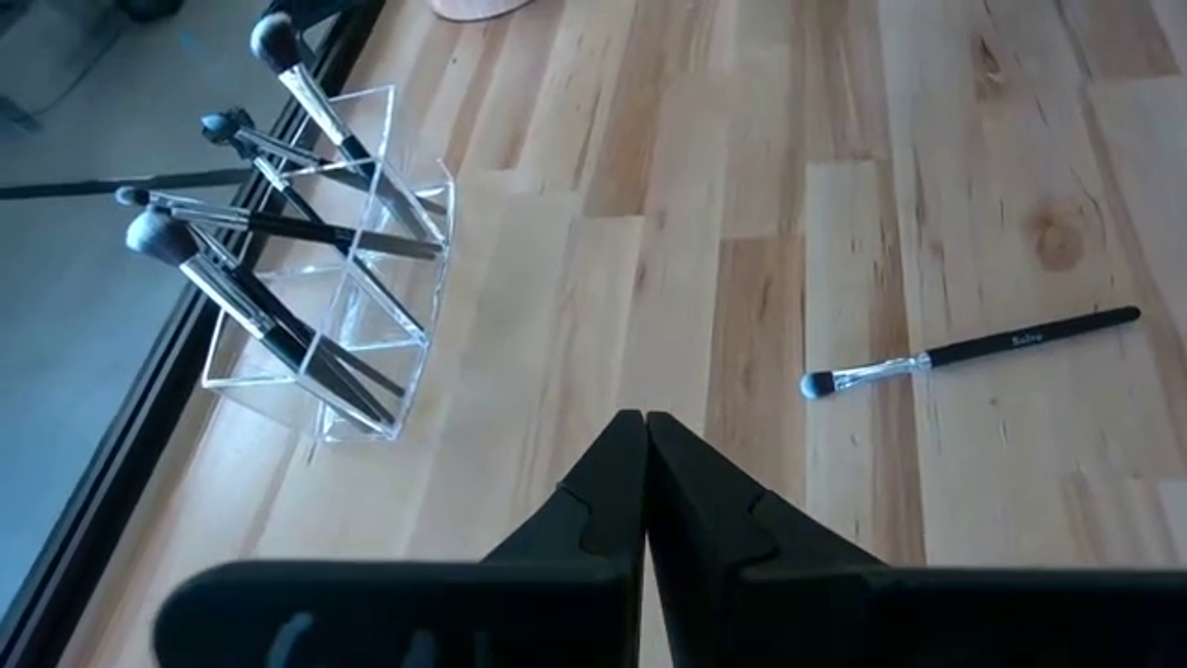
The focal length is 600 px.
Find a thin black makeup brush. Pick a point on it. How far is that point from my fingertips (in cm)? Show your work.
Where the fingertips would meet: pixel (653, 445), depth ≈ 11.0 cm
Thin black makeup brush: pixel (822, 383), depth ≈ 26.5 cm
Forward = object depth − fingertip depth = 26.5 − 11.0 = 15.5 cm
Right of the fingertips ≈ 8.9 cm
Down from the fingertips ≈ 0.0 cm
Distance = √(forward² + right² + down²) = √(15.5² + 8.9² + 0.0²) = 17.9 cm
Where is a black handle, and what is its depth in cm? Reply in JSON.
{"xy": [1028, 336], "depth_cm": 25.0}
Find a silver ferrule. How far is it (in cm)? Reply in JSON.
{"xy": [293, 77], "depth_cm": 32.8}
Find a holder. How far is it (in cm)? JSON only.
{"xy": [390, 294], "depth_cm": 33.2}
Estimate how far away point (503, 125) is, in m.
0.42
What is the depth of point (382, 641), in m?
0.04
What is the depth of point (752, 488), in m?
0.08
